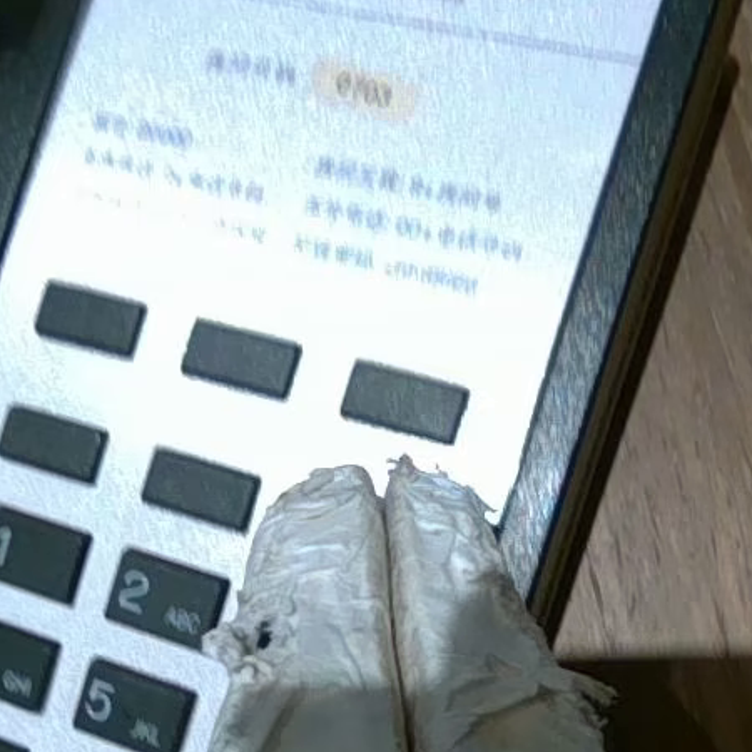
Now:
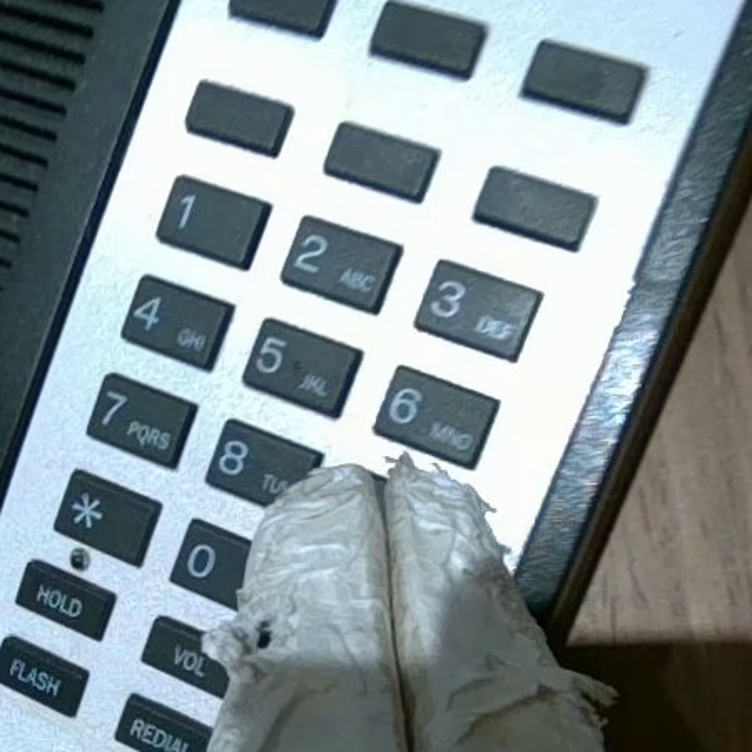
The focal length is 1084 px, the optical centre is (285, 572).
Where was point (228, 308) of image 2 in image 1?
[53, 647]
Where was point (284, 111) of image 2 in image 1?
[98, 435]
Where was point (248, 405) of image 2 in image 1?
[82, 750]
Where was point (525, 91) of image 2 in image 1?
[346, 415]
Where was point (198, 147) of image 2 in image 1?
[14, 470]
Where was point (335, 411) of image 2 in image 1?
[175, 744]
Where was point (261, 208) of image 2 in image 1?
[81, 539]
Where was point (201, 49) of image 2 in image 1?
[11, 372]
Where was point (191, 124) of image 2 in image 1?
[3, 450]
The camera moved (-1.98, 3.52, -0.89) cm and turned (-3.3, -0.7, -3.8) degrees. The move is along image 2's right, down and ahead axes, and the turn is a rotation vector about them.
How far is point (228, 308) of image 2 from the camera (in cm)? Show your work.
In image 1: (53, 647)
Lens distortion: small
With the camera's turn undone = (53, 647) rotated by (3.3, 0.7, 3.8) degrees = (65, 569)
Shift in y = 569 − 308 = 261 px
Pixels from centre = 569 − 572 = -3 px
Depth = (focal length × move down − pixels from centre × move ahead) / shift = (1084 × 3.52 − (-3) × (-0.89)) / 261 = (3815.68 − 2.67) / 261 = 3813.01 / 261 = 14.6 cm
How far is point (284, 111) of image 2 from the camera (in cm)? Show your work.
In image 1: (98, 435)
Lens distortion: small
With the camera's turn undone = (98, 435) rotated by (3.3, 0.7, 3.8) degrees = (122, 360)
Shift in y = 360 − 111 = 249 px
Pixels from centre = 360 − 572 = -212 px
Depth = (focal length × move down − pixels from centre × move ahead) / shift = (1084 × 3.52 − (-212) × (-0.89)) / 249 = (3815.68 − 188.68) / 249 = 3627 / 249 = 14.6 cm
